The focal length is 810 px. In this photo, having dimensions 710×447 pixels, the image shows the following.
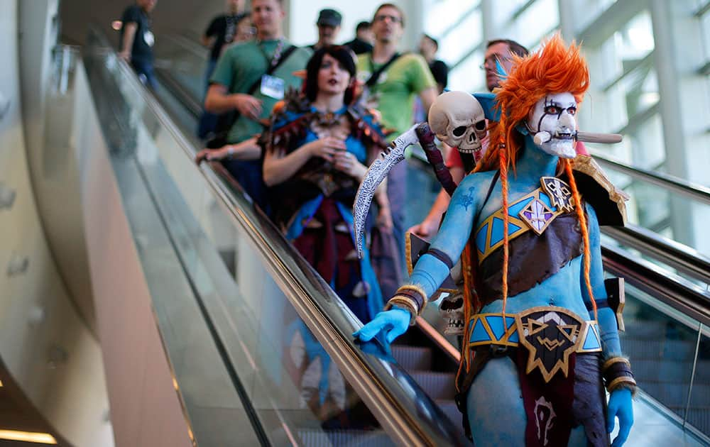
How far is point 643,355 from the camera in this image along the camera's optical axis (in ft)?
10.9

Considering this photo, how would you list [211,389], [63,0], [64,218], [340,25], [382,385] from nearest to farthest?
1. [382,385]
2. [211,389]
3. [340,25]
4. [64,218]
5. [63,0]

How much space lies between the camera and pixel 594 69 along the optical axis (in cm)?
830

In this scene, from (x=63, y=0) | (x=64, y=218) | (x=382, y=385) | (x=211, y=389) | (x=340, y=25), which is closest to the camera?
(x=382, y=385)

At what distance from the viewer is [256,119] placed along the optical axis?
14.7 ft

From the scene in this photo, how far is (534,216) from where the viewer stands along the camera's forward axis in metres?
2.12

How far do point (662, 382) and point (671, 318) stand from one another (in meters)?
0.25

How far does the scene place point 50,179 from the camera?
1073 centimetres

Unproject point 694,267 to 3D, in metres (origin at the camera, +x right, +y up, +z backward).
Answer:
(1.36, -0.18, -3.26)

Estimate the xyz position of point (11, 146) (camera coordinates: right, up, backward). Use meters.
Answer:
(-4.09, 0.92, -9.70)

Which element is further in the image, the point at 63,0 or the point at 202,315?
the point at 63,0

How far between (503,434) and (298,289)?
87 cm

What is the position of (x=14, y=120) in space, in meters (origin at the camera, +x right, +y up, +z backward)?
(-4.07, 1.23, -9.72)

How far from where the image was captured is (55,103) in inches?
406

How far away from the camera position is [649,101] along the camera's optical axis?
7570 millimetres

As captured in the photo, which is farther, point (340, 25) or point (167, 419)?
point (340, 25)

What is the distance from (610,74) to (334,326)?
6781 mm

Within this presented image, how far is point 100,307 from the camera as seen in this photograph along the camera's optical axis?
6.40 metres

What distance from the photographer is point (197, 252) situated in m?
4.47

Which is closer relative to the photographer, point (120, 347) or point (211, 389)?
point (211, 389)

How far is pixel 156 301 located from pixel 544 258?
2987 mm

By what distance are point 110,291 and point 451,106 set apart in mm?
4477

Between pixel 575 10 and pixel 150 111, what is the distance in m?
4.76
